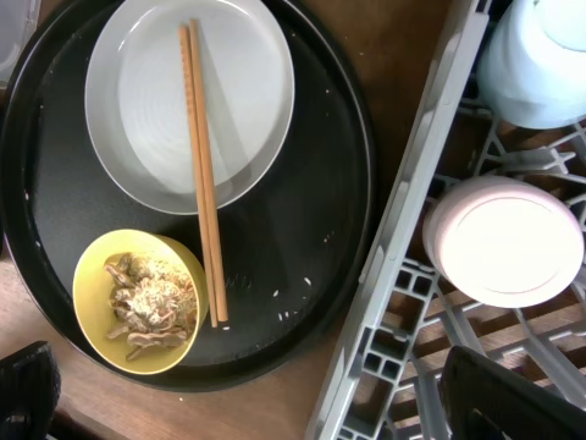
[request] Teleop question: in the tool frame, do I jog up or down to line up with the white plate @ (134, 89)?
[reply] up
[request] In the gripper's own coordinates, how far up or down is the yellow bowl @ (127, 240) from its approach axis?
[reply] down by 8.2 centimetres
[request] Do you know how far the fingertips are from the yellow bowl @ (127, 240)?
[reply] 25.7 centimetres
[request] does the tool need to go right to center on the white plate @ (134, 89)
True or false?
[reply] false
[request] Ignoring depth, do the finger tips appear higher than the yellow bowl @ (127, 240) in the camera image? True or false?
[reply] false
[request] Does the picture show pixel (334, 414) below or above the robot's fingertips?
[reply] below
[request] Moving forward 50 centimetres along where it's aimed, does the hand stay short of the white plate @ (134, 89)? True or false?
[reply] false
